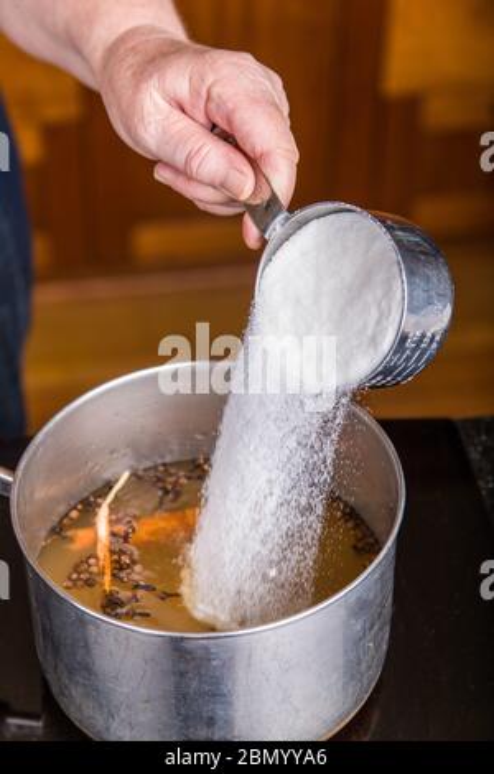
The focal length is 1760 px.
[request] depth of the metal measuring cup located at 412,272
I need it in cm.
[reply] ~78.3 centimetres
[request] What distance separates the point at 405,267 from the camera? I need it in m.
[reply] ~0.783 metres
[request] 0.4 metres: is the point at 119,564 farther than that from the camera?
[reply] yes
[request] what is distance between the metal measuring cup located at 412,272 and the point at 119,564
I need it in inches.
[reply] ~8.7 inches
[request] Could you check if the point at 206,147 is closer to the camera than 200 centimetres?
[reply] yes
